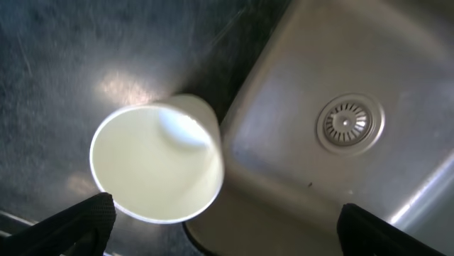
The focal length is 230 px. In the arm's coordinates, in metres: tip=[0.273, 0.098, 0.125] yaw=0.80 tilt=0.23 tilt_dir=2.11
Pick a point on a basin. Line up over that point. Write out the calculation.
Basin: at (357, 52)
Going straight down, the gripper lands at: (229, 116)
Offset right in the picture ≈ 0.101 m
Offset up in the picture ≈ 0.051 m
Picture right, in the arm's axes = (cos(yaw), sin(yaw)) = (cos(0.80), sin(0.80)) = (0.697, 0.717)
Picture up, in the arm's axes = (-sin(yaw), cos(yaw)) = (-0.717, 0.697)
Move = offset right × picture right + offset up × picture up = 0.101 × (0.697, 0.717) + 0.051 × (-0.717, 0.697) = (0.034, 0.108) m
Goal = tip + move = (0.273, 0.098) + (0.034, 0.108) = (0.307, 0.206) m
Length of the move = √(0.034² + 0.108²) = 0.113 m
Lined up to begin with (within 0.02 m)? 0.113 ≥ 0.02, so no
